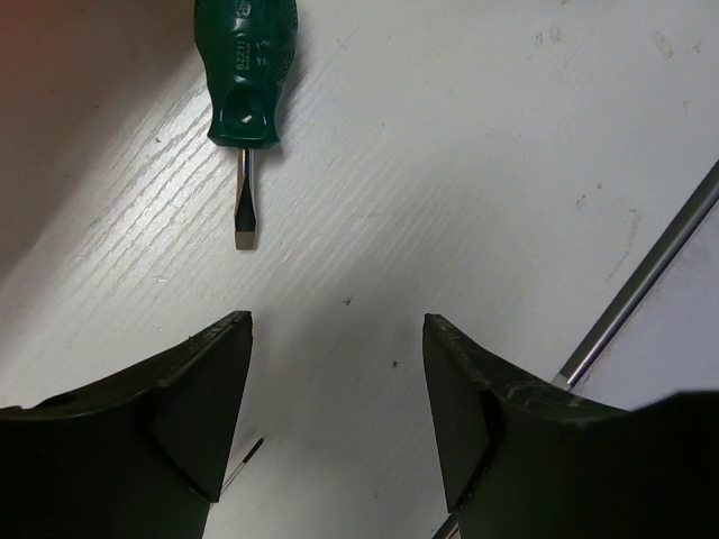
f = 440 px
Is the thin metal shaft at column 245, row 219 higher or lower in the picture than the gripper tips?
higher
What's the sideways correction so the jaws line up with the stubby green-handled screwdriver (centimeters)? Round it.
left by 3
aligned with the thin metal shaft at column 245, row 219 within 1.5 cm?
nope
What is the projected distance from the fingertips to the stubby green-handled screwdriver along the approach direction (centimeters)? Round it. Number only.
6
